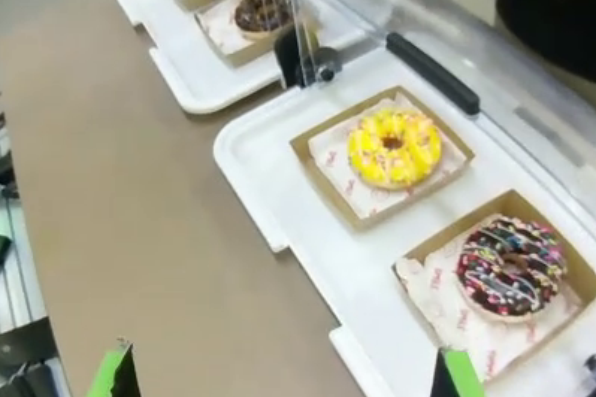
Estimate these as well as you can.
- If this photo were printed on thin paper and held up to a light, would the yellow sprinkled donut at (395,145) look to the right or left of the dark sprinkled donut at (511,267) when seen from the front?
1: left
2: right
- 1
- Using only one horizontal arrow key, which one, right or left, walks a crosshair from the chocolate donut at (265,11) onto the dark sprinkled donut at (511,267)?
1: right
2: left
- 1
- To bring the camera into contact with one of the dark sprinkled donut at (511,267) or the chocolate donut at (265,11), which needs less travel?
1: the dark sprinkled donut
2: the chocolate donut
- 1
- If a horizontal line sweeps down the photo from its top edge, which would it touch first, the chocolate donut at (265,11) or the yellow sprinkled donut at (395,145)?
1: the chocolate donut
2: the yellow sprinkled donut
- 1
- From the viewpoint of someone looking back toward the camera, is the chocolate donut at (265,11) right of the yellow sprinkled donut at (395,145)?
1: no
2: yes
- 2
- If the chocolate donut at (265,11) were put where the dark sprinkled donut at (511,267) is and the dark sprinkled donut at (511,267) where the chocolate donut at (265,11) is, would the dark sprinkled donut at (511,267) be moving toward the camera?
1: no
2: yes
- 1
